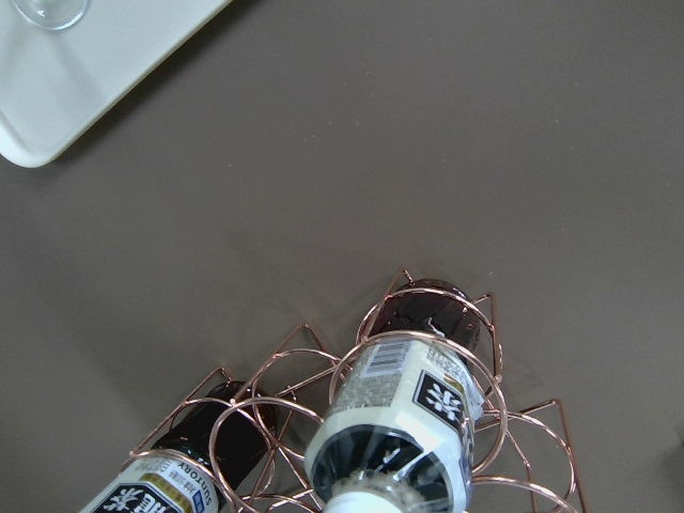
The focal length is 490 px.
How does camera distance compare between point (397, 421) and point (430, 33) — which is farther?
point (430, 33)

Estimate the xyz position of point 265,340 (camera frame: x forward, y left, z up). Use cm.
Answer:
(39.0, 6.1, -6.8)

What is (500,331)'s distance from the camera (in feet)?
1.142

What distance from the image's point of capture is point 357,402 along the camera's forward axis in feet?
0.619

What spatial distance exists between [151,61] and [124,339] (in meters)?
0.226

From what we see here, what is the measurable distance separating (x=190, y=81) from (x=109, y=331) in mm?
221

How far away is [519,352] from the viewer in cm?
35.0

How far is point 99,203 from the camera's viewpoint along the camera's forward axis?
386 millimetres

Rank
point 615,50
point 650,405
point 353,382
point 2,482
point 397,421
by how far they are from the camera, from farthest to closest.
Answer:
point 2,482 > point 650,405 > point 615,50 > point 353,382 > point 397,421

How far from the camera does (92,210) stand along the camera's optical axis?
38.9 centimetres

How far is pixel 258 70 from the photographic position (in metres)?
0.331

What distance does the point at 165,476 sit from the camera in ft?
0.928

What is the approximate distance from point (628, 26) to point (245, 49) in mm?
234

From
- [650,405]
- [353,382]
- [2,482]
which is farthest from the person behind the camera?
[2,482]

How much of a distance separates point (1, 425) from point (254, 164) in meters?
0.381

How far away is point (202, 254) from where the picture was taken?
0.380m

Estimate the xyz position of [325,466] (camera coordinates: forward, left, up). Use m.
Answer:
(0.179, 0.006, -0.077)

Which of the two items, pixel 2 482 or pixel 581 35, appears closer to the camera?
pixel 581 35

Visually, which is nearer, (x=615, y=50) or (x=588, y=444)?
(x=615, y=50)

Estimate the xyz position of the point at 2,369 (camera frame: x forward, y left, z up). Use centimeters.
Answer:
(45.9, 31.8, -10.7)

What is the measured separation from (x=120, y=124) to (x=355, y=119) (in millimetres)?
176

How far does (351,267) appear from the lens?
1.174 ft

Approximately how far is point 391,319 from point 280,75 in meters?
0.180
